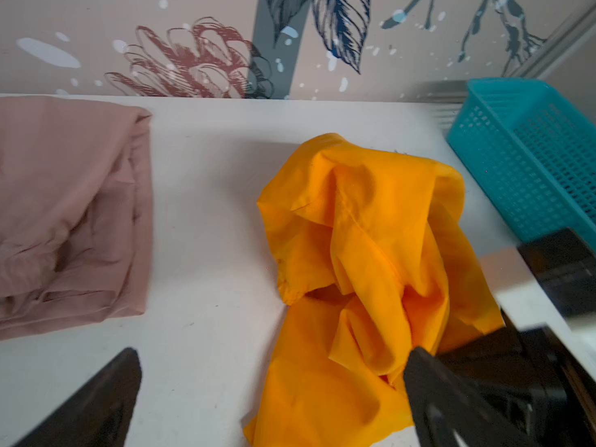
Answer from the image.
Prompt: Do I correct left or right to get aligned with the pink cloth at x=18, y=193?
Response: left

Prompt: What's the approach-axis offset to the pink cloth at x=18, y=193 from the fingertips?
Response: around 19.8 centimetres

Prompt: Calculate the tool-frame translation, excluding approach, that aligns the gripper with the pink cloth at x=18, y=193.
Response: left: 25.5 centimetres; down: 3.0 centimetres

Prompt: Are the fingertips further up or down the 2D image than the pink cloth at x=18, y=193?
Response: down

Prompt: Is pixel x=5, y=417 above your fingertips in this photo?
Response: no

